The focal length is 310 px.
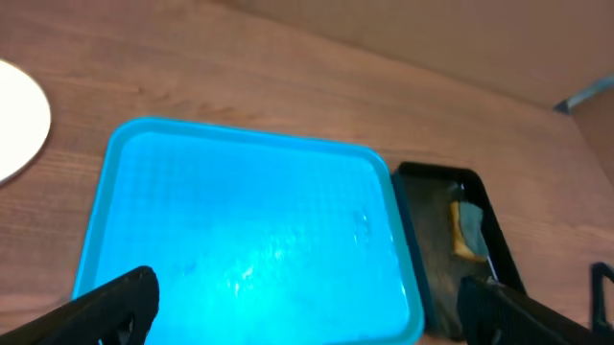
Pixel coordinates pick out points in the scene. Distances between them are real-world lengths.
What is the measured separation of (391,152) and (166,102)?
0.384 meters

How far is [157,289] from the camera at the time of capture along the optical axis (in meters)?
0.096

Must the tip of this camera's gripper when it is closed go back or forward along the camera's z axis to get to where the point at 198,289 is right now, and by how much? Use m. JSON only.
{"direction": "forward", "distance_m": 0.249}

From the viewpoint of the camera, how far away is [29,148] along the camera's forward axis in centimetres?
33.8

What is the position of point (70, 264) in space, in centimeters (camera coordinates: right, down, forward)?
(-24.3, 9.3, 31.5)

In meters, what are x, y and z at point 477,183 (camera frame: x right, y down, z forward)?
(0.306, 0.018, 0.563)

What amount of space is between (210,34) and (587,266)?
2.827ft

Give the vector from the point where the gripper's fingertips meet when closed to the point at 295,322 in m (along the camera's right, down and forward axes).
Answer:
(-0.014, 0.143, 0.273)

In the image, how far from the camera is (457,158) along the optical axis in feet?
2.089

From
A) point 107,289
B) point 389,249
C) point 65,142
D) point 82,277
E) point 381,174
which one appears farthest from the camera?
point 381,174

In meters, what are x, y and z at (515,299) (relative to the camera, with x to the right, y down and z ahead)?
(0.049, 0.030, 0.073)

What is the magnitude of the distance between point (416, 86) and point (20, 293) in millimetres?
732

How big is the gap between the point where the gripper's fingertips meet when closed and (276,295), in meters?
0.303

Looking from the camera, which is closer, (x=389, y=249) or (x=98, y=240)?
(x=98, y=240)

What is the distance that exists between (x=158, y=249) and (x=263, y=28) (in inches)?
17.96

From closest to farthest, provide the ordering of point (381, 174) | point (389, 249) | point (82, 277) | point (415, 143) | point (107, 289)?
point (107, 289) < point (82, 277) < point (389, 249) < point (381, 174) < point (415, 143)

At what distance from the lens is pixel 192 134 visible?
0.431m

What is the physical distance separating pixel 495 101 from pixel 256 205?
72.2 centimetres

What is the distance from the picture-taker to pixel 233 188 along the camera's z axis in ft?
1.377

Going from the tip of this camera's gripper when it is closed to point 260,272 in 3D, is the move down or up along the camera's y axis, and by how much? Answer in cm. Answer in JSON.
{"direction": "down", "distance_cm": 8.7}

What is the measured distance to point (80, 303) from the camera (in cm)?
6.8

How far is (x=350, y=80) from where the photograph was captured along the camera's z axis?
62.7cm

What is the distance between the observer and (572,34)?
686mm

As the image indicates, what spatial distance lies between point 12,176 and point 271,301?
31.0 centimetres

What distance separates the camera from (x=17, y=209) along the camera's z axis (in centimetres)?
32.0

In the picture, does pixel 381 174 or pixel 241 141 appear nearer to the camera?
pixel 241 141

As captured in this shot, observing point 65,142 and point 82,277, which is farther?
point 65,142
